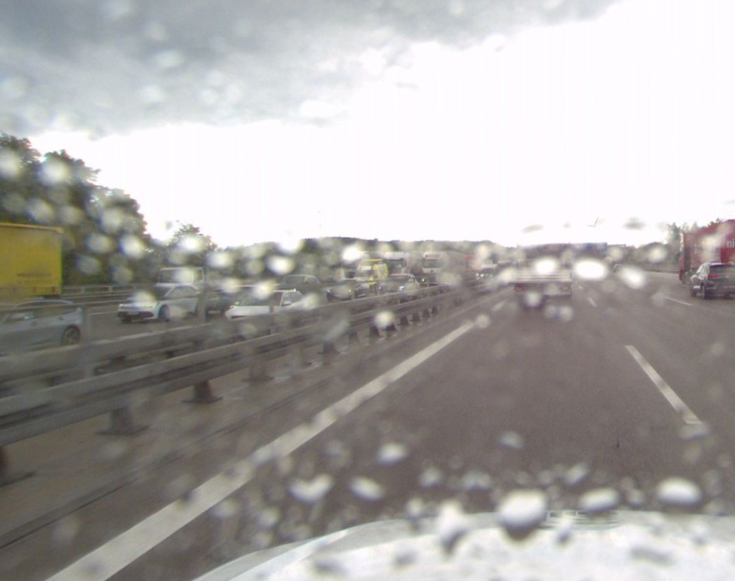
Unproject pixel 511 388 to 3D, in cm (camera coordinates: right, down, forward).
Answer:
(176, 116, 784)

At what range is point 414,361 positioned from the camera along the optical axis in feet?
34.6

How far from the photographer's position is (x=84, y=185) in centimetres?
6597

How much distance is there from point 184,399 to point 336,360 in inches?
120

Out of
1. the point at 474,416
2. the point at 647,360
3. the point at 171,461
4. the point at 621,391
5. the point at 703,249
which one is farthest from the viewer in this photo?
the point at 703,249

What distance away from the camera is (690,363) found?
8.77 m

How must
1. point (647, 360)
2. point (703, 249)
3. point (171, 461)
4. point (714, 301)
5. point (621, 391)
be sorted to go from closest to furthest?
point (171, 461) → point (621, 391) → point (647, 360) → point (714, 301) → point (703, 249)

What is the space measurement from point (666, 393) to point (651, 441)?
2028 mm

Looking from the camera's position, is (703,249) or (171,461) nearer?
(171,461)

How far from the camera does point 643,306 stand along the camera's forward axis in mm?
20707

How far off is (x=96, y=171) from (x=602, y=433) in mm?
67345

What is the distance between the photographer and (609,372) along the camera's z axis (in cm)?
858

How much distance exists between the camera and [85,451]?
603cm

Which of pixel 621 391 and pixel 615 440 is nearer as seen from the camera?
pixel 615 440

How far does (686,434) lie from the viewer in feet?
17.1

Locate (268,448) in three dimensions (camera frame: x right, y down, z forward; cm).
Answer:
(-71, 126, 591)

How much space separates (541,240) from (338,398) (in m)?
16.3

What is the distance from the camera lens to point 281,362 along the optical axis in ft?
34.7

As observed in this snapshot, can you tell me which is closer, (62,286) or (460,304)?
(460,304)

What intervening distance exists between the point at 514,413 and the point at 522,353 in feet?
14.9

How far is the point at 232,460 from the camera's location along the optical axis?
220 inches

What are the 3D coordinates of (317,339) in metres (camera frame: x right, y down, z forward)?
(-0.59, 0.70, 10.40)

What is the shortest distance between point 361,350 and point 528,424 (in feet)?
19.9
